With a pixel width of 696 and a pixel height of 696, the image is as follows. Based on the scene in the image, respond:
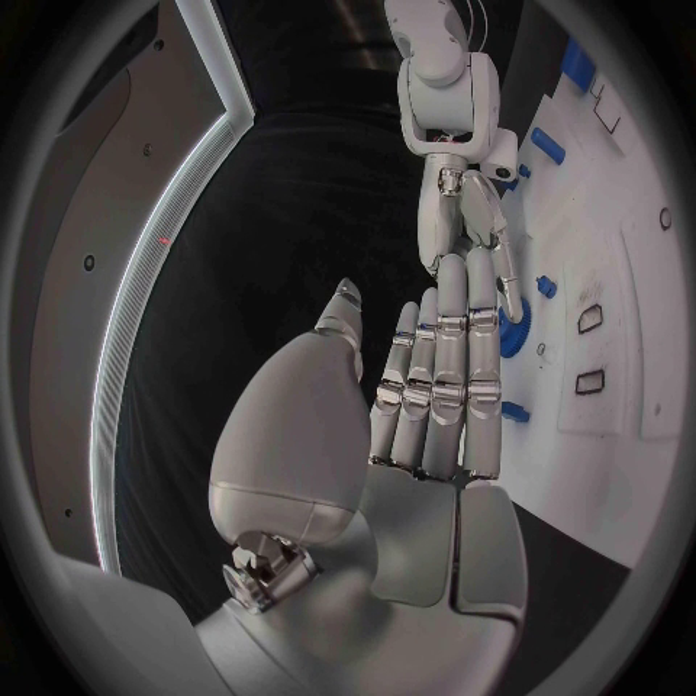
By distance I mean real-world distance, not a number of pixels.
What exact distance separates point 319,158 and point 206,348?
0.925m

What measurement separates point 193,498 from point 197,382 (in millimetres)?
421

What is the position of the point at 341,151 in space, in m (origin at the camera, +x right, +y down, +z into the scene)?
(-0.049, -0.818, 0.818)

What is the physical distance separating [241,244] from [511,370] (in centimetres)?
101.9

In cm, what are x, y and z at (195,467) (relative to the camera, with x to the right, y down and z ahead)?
(-66.9, 40.9, 61.7)

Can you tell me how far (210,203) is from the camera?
3.052 feet

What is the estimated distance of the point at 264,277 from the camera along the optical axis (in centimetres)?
72.8

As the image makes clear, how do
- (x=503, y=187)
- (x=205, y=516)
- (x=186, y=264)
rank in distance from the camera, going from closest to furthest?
(x=503, y=187), (x=205, y=516), (x=186, y=264)

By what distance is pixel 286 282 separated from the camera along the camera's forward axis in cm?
70.7

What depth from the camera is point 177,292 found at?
0.825 metres

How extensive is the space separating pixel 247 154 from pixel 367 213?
1.039 m

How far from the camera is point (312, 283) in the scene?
68.9 cm

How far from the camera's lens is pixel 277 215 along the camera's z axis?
0.787m

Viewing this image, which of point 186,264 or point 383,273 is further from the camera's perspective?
point 186,264

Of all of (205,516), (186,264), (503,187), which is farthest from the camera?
(186,264)

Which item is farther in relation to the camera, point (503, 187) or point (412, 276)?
point (412, 276)

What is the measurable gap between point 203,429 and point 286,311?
0.534 metres

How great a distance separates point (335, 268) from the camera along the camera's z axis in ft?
2.260

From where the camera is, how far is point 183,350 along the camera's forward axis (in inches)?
29.09

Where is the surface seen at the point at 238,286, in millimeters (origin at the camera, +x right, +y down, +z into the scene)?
(-483, -214, 744)

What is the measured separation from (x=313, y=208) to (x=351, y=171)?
9.44 inches

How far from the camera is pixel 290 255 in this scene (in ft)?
2.389

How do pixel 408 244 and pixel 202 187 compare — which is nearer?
pixel 408 244
